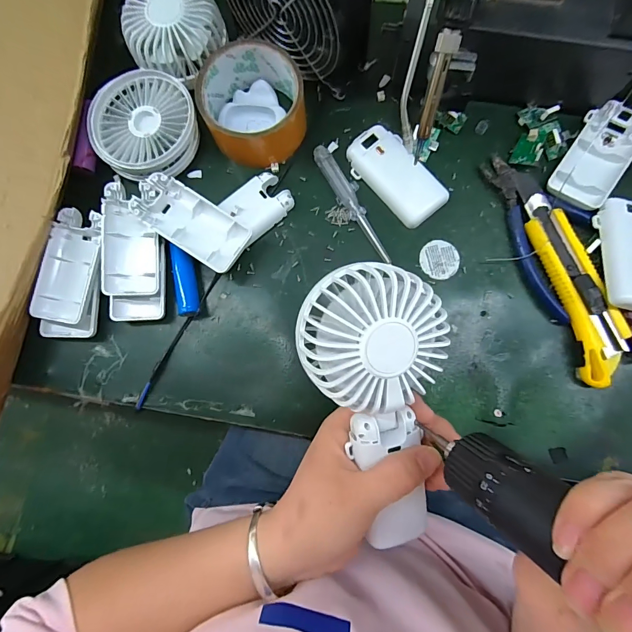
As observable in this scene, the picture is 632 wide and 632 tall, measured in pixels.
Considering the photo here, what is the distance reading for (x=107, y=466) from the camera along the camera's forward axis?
40.62 inches

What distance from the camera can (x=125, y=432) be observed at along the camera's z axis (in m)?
1.039

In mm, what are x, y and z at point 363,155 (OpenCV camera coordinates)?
(41, -139, 325)

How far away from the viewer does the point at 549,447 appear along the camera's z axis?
0.296 meters

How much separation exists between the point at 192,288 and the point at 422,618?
0.290 meters

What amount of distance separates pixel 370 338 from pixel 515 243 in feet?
0.628

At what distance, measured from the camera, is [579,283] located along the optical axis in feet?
0.965

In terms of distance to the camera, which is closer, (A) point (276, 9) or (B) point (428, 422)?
(B) point (428, 422)

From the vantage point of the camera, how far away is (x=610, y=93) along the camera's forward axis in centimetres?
30.0

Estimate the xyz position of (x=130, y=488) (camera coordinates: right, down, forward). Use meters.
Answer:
(-0.496, 0.462, 1.004)

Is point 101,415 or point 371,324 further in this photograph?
point 101,415

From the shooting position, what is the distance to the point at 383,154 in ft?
1.045

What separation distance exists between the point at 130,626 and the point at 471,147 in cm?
45.0

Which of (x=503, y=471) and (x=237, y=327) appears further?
(x=237, y=327)

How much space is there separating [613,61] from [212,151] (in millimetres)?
330

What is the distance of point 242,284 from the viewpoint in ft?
1.075

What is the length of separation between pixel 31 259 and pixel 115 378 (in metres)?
0.115

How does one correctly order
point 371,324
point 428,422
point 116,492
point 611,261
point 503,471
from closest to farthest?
1. point 503,471
2. point 371,324
3. point 428,422
4. point 611,261
5. point 116,492

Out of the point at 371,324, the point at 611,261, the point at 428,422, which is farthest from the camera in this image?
the point at 611,261

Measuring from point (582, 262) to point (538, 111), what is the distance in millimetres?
137

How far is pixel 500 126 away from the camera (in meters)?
0.332

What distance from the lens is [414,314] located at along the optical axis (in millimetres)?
206

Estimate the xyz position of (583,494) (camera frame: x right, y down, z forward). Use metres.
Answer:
(0.099, 0.066, 0.138)
